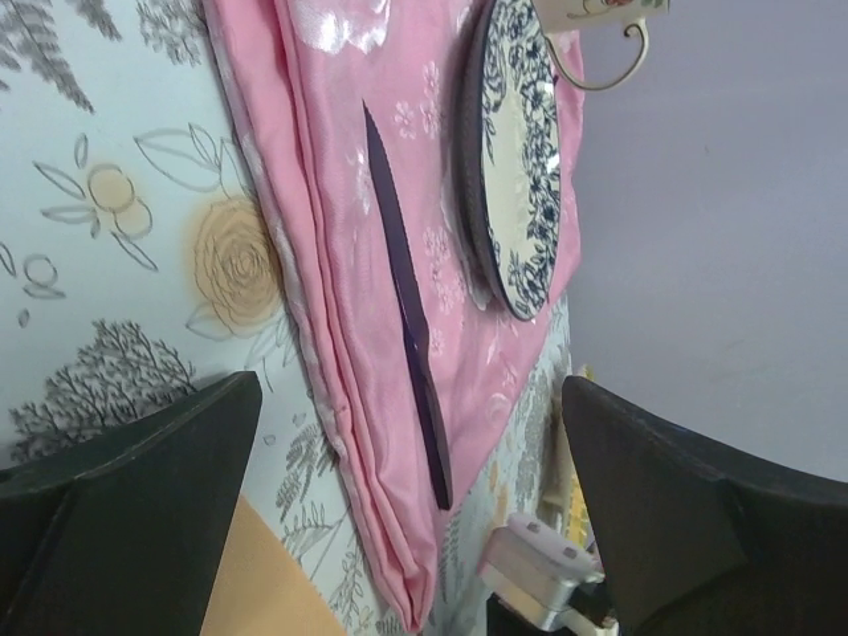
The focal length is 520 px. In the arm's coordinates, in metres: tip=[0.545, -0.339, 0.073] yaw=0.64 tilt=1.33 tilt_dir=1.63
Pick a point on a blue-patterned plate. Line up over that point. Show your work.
Blue-patterned plate: at (508, 162)
Spot straight below the gripper: (280, 382)
Gap right in the image ~ 0.220 m
Gap up in the image ~ 0.149 m
Image right, in the arm's axes = (cos(yaw), sin(yaw)) = (cos(0.64), sin(0.64)) = (0.802, 0.597)
Image up, in the arm's axes = (-sin(yaw), cos(yaw)) = (-0.597, 0.802)
Move = gap right * image right + gap up * image up = 0.220 * (0.802, 0.597) + 0.149 * (-0.597, 0.802) = (0.087, 0.251) m
New position = tip + move = (0.545, -0.339) + (0.087, 0.251) = (0.632, -0.088) m
Distance to move = sqrt(0.087**2 + 0.251**2) = 0.266 m
Lined up before moving (within 0.02 m)? 0.266 >= 0.02, so no
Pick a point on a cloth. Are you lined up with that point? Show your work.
Cloth: at (301, 62)
Spot straight below the gripper: (280, 382)
Gap right in the image ~ -0.017 m (measured in the arm's xy plane; from this camera angle, the point appears right of the landing spot)
Gap up in the image ~ 0.095 m
Image right, in the arm's axes = (cos(yaw), sin(yaw)) = (cos(0.64), sin(0.64)) = (0.802, 0.597)
Image up, in the arm's axes = (-sin(yaw), cos(yaw)) = (-0.597, 0.802)
Move = gap right * image right + gap up * image up = -0.017 * (0.802, 0.597) + 0.095 * (-0.597, 0.802) = (-0.070, 0.066) m
New position = tip + move = (0.545, -0.339) + (-0.070, 0.066) = (0.475, -0.273) m
Distance to move = sqrt((-0.070)**2 + 0.066**2) = 0.096 m
Lined up (within 0.02 m)? 0.096 >= 0.02, so no
